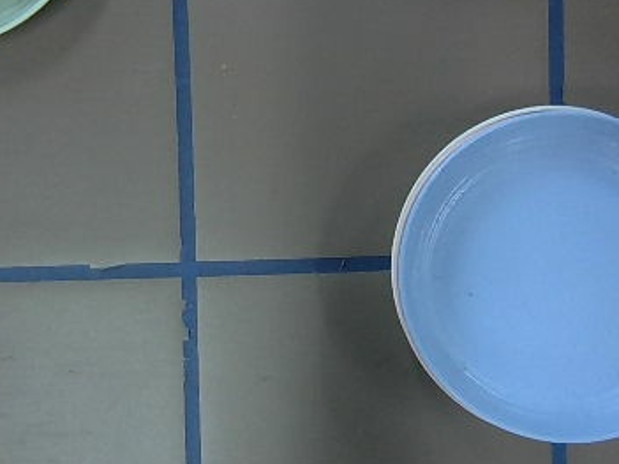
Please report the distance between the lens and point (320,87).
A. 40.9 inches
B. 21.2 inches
B.

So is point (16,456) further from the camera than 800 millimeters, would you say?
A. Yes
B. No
B.

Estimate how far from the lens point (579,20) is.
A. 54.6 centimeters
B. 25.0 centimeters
A.

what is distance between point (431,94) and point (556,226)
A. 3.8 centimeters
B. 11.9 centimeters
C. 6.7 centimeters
B.

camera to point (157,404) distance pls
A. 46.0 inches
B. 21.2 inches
B.

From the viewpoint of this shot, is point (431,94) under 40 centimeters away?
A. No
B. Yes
A.

